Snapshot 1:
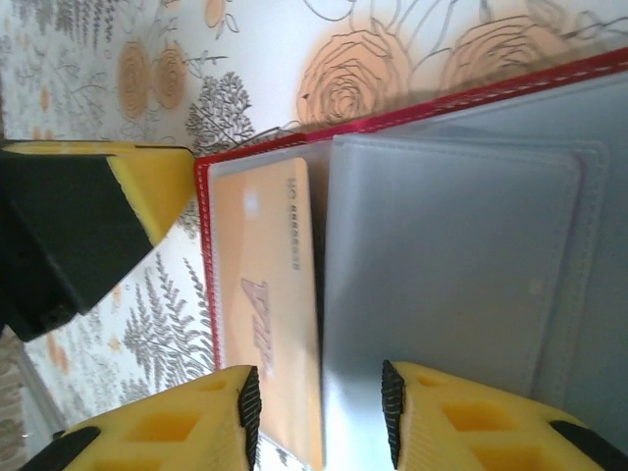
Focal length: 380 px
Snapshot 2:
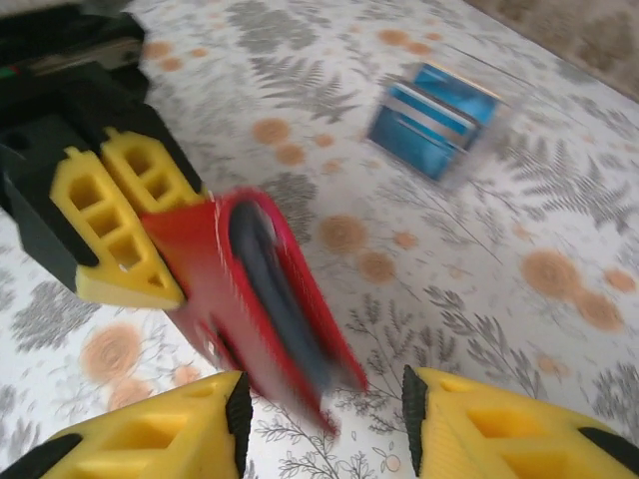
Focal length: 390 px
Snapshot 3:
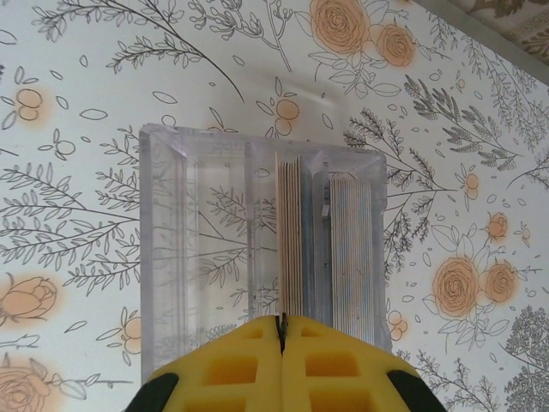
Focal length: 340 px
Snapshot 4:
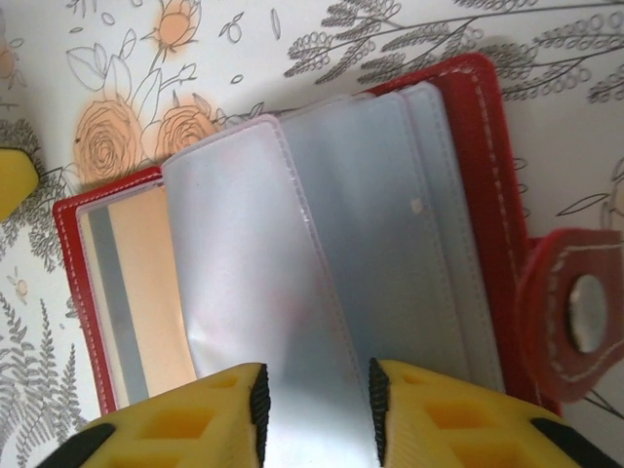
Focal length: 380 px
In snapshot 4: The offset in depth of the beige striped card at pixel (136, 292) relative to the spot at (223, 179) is 1.5 inches.
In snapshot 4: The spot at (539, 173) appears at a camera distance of 3.2 inches.
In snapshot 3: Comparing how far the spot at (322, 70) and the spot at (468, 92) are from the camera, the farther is the spot at (468, 92).
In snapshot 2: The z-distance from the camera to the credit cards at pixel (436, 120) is 13.5 inches.
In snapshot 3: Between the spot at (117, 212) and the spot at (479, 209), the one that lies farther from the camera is the spot at (479, 209).
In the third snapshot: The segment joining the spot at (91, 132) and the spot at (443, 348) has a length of 9.2 inches.
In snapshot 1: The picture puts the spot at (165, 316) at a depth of 8.0 inches.
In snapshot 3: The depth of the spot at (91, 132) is 5.8 inches.
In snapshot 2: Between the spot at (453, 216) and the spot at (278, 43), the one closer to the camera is the spot at (453, 216).
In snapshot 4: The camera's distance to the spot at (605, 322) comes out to 3.0 inches.
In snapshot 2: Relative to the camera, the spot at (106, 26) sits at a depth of 5.8 inches.
